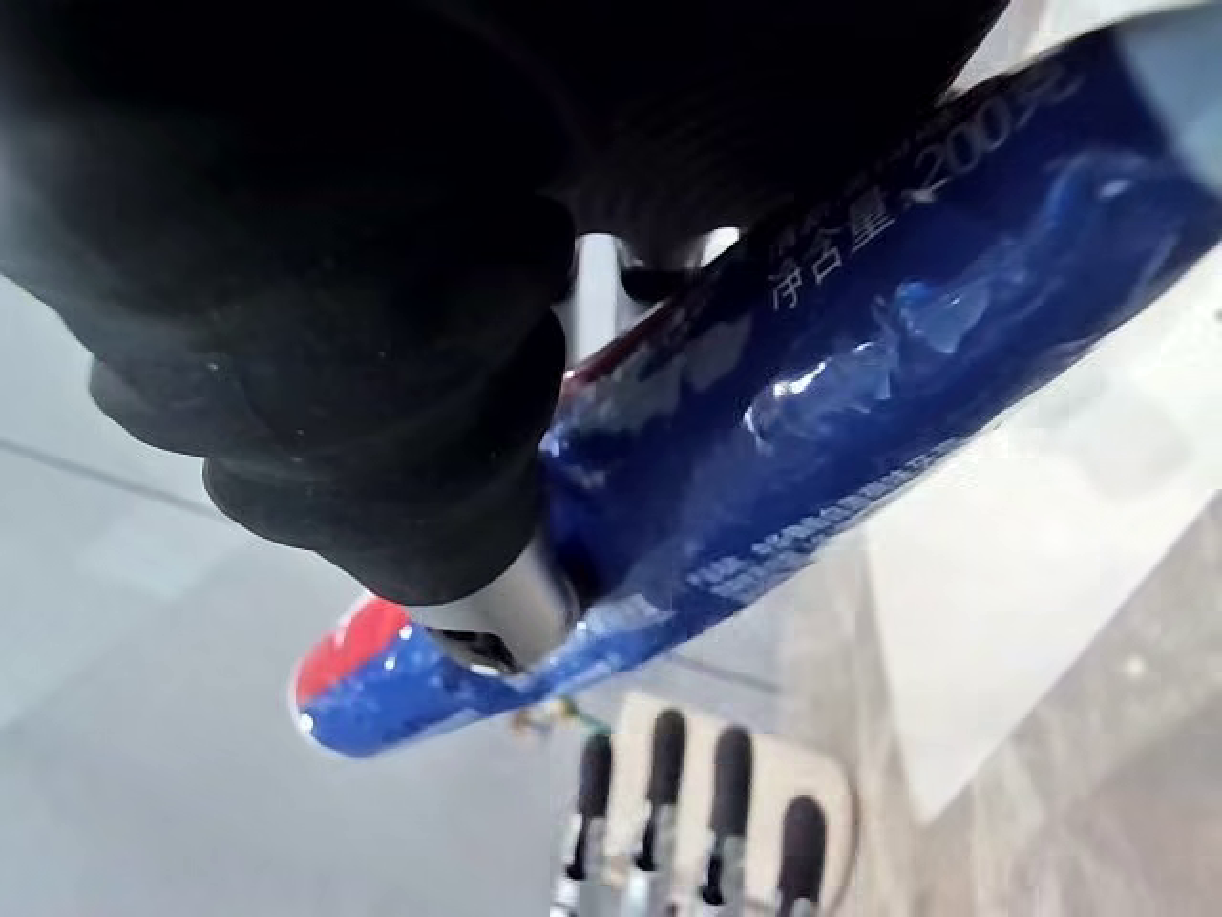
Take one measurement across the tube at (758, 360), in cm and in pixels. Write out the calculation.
Real size ≈ 4.3 cm
Edges: (698, 280), (870, 509)
Size in pixels = sqrt((870 - 698)^2 + (509 - 280)^2) = 286 px
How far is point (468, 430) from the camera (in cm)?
6.1
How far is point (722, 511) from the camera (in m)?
0.088
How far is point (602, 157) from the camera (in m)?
0.064
